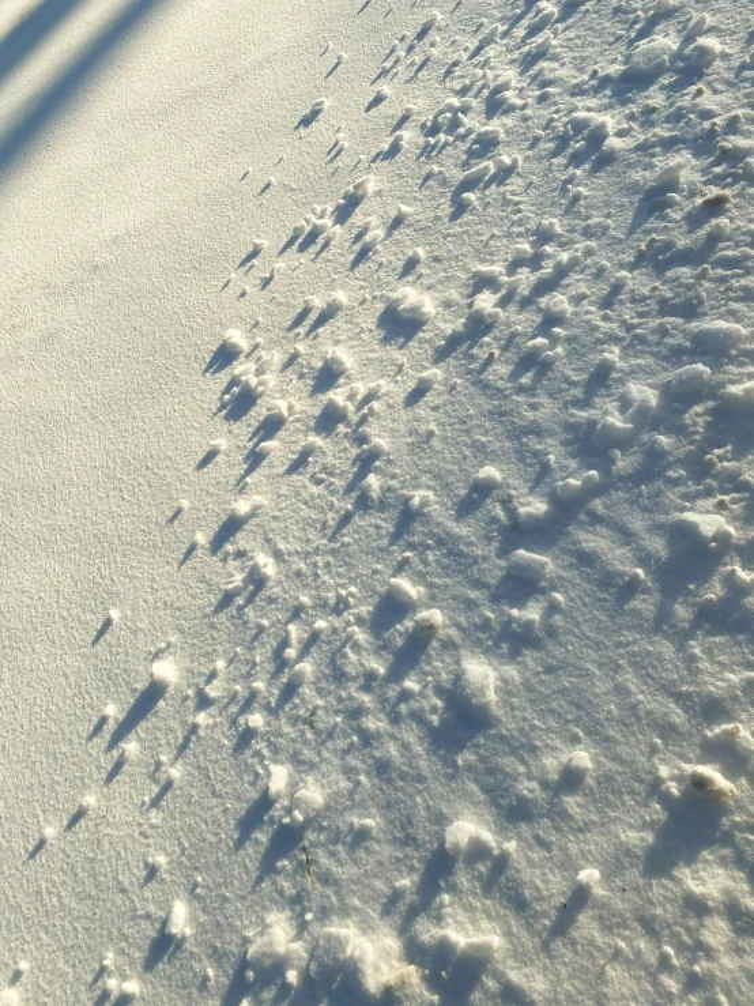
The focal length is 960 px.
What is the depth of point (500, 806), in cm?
104.1
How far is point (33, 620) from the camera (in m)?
1.382
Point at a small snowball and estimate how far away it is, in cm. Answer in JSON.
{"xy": [477, 688], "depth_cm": 110.4}
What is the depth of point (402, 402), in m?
1.371
